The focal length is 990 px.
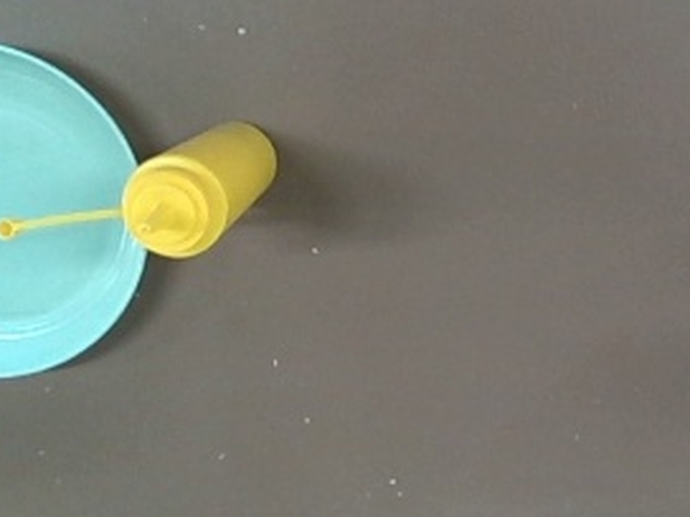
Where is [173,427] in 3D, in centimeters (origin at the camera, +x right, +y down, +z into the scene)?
(-10.4, 10.5, 64.4)

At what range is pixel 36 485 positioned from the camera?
0.666m

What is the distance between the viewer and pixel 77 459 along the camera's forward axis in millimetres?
659

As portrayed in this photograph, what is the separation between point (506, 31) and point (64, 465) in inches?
15.24

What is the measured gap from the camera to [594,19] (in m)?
0.548

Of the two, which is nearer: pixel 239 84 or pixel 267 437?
pixel 239 84

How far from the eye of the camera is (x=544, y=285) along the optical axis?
0.590 meters

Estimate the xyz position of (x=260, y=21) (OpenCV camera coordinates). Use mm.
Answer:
(-48, -137, 574)

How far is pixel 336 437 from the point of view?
0.632 meters

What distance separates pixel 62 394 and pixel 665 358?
376mm

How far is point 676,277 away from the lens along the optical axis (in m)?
0.579

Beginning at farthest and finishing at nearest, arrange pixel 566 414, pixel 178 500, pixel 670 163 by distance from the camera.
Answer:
pixel 178 500 > pixel 566 414 > pixel 670 163

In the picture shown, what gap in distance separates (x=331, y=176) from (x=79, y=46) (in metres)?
0.162

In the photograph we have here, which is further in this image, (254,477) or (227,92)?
(254,477)

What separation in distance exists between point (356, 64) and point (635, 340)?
239mm

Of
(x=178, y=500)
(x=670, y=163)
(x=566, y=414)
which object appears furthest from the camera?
(x=178, y=500)

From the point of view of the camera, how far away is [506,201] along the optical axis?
0.580 meters

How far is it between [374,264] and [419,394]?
0.088m

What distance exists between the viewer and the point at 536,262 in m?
0.587

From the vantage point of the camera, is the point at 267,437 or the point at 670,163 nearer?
the point at 670,163

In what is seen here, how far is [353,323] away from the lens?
2.007 ft

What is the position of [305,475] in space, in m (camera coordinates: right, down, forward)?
(-0.023, 0.137, 0.642)

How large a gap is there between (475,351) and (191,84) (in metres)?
0.233
